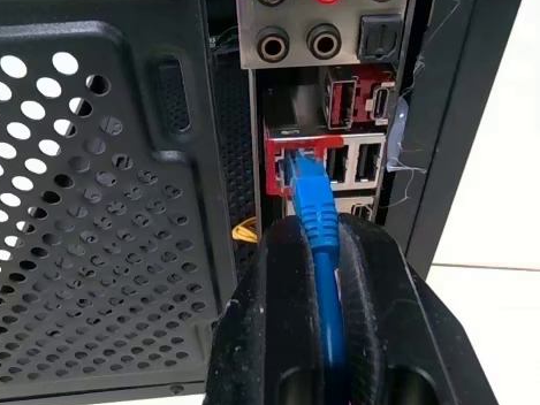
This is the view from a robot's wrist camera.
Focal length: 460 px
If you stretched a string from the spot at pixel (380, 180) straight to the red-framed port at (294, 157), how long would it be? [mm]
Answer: Straight line: 26 mm.
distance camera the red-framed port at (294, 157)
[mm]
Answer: Approximately 126 mm.
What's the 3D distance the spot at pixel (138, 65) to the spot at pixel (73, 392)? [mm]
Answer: It's about 159 mm.
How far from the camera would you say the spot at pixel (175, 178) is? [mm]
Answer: I'd say 122 mm.
